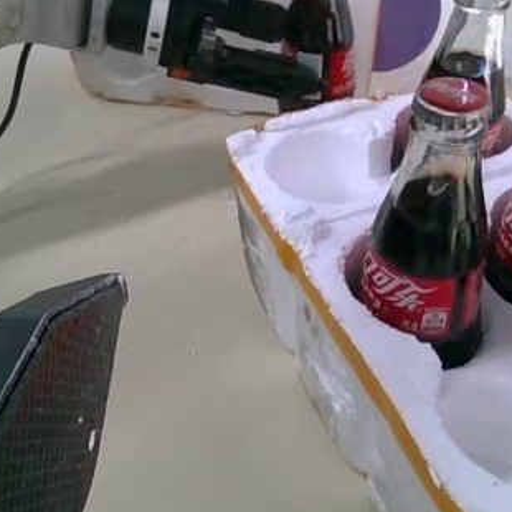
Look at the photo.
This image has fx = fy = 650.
Query: Depth to the cola bottle seen at x=421, y=274, please.
Options: 0.26 meters | 0.43 meters | 0.10 meters | 0.16 meters
Result: 0.26 meters
Query: Could you tell me the width of the cola bottle seen at x=421, y=274?
Options: 0.04 meters | 0.03 meters
Result: 0.04 meters
Query: What's the physical length of the cola bottle seen at x=421, y=274?
Options: 0.11 meters | 0.05 meters
Result: 0.11 meters
